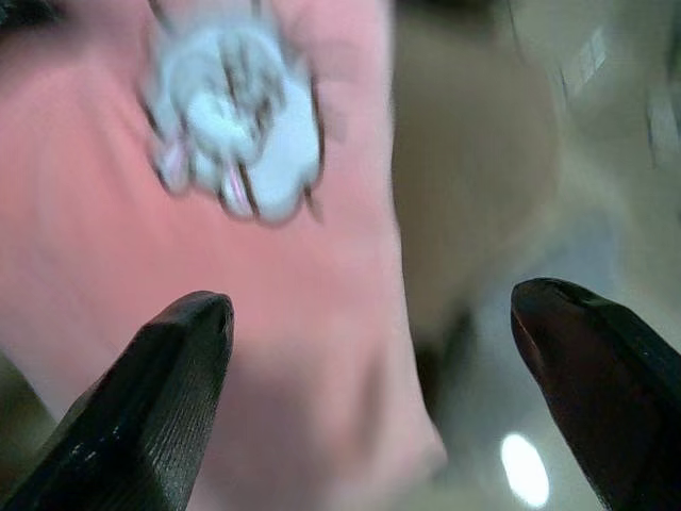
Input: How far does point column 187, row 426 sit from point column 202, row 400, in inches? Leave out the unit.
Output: 0.3
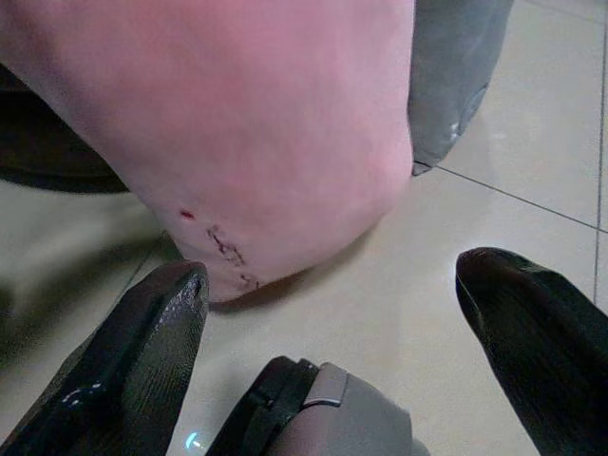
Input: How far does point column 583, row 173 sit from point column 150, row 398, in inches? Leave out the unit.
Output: 28.6
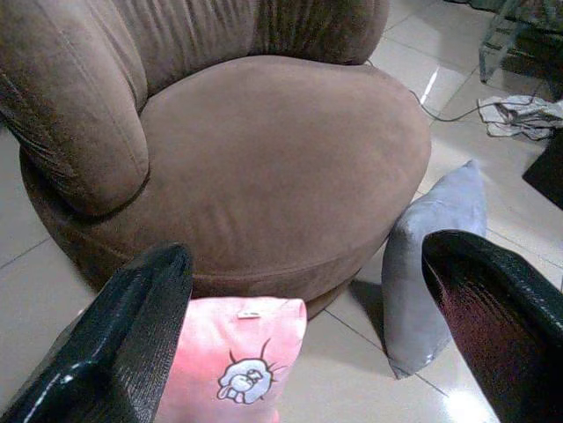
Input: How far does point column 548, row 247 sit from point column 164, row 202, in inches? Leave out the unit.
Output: 42.5
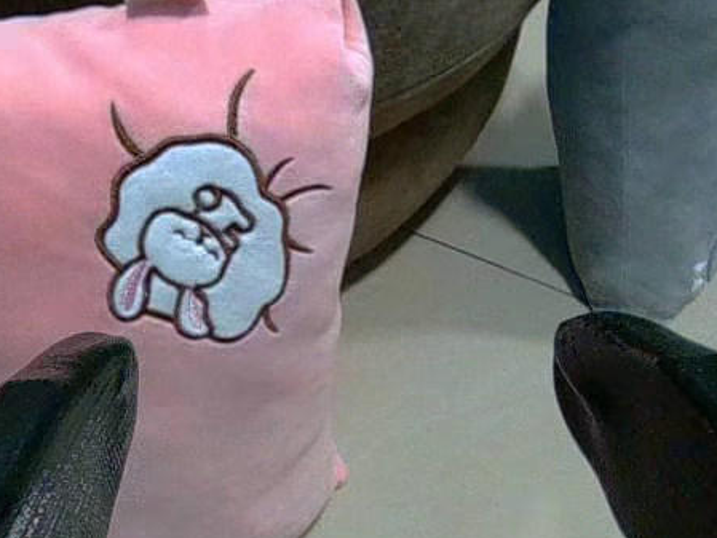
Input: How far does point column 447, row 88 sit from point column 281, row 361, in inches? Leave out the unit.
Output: 9.8
